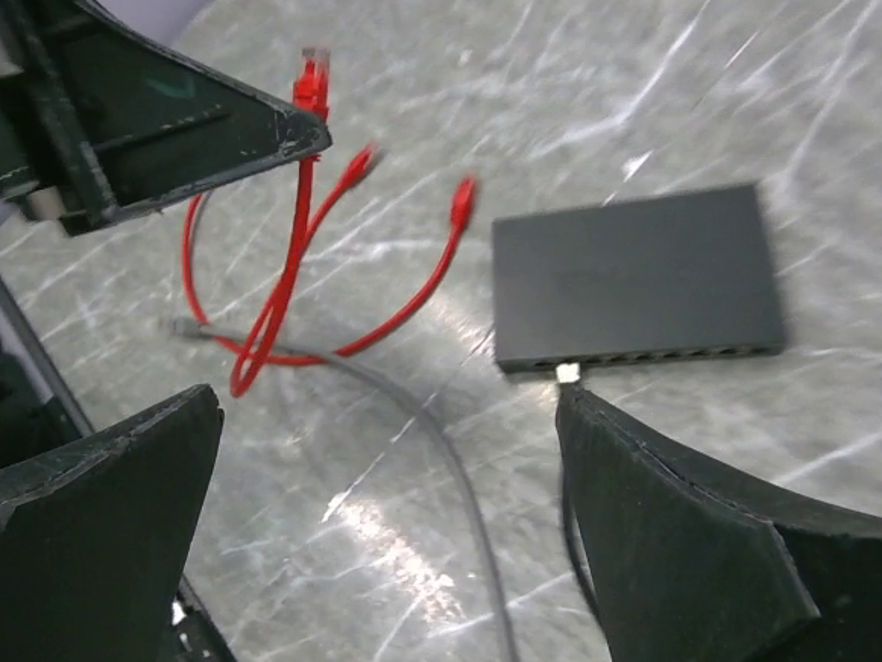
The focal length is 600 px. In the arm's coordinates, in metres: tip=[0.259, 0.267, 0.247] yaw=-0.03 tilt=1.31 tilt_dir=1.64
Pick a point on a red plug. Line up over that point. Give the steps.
Red plug: pixel (462, 208)
Going straight down, the gripper lands at: (540, 511)
Offset right in the image ~ -0.035 m
Offset up in the image ~ 0.207 m
Image right, in the arm's axes = (cos(yaw), sin(yaw)) = (cos(-0.03), sin(-0.03)) = (1.000, -0.030)
Image up, in the arm's axes = (-sin(yaw), cos(yaw)) = (0.030, 1.000)
Move = offset right * image right + offset up * image up = -0.035 * (1.000, -0.030) + 0.207 * (0.030, 1.000) = (-0.029, 0.208) m
Target = tip + move = (0.259, 0.267) + (-0.029, 0.208) = (0.230, 0.475) m
Length of the move = sqrt((-0.029)**2 + 0.208**2) = 0.210 m
Lined up already (within 0.02 m)? 0.210 >= 0.02, so no
